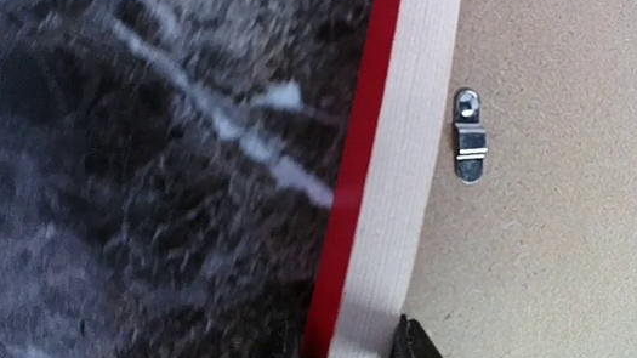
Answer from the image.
The small metal turn clip at pixel column 468, row 136 length?
Answer: 25mm.
Give me the range from the camera to the small metal turn clip at pixel column 468, row 136.
Answer: 105mm.
